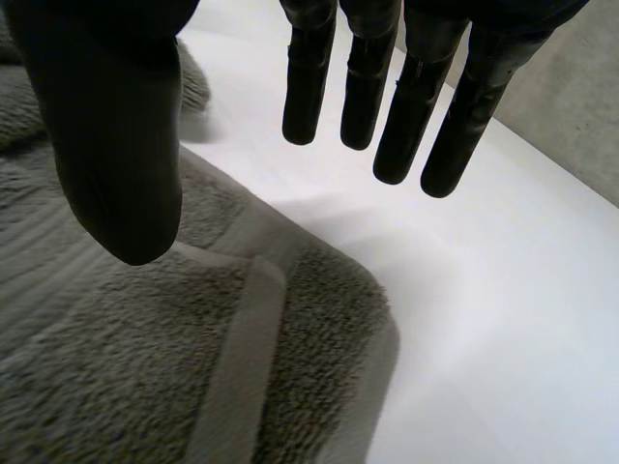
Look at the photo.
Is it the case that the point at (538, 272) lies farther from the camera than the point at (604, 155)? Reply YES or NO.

NO

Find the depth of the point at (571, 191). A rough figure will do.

It's roughly 54 cm from the lens.

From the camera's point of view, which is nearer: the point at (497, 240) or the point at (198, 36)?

The point at (497, 240) sits closer.

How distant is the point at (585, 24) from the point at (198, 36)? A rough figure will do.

55 cm

